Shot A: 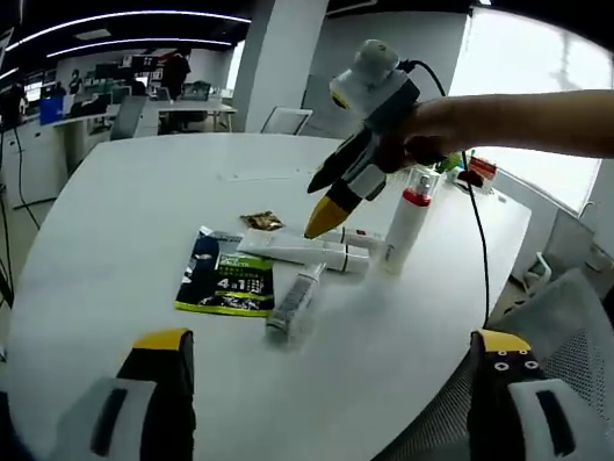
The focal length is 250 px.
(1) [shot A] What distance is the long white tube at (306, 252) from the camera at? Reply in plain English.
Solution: Around 34.6 cm.
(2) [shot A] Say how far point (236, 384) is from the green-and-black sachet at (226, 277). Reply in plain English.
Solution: 14.1 cm
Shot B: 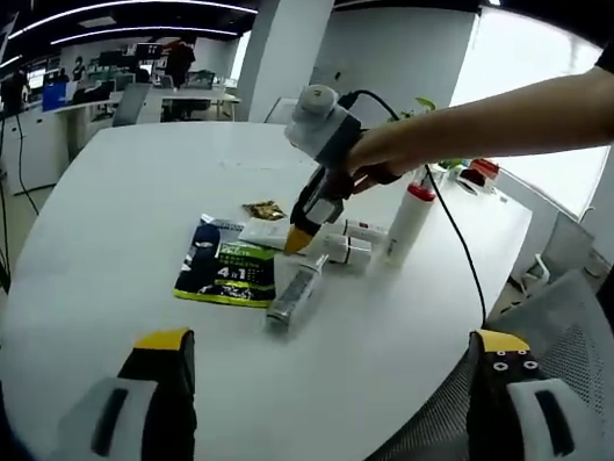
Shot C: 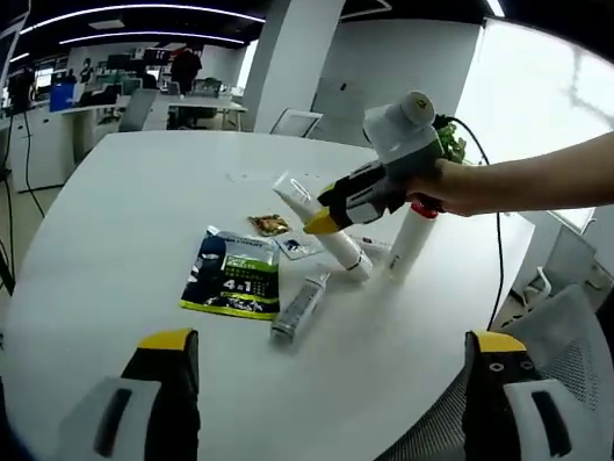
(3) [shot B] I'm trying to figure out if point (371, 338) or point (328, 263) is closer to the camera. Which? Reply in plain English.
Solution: Point (371, 338) sits closer.
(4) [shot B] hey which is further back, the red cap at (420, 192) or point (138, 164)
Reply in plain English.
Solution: Point (138, 164), I'd say.
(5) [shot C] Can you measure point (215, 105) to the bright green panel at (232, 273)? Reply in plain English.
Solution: Roughly 241.8 cm.
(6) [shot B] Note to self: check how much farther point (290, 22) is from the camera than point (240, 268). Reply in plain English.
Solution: Point (290, 22) is farther by 182.8 cm.
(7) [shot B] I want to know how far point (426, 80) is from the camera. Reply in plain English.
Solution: Around 217.1 cm.
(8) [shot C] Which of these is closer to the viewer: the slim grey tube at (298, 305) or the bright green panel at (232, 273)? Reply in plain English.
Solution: Should be the slim grey tube.
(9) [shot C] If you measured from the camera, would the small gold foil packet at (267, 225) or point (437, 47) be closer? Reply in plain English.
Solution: The nearer one is the small gold foil packet at (267, 225).
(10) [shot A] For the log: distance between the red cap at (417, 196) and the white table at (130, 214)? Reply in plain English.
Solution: Roughly 48.7 cm.
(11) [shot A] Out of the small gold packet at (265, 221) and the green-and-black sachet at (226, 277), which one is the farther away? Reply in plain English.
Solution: The small gold packet is deeper.
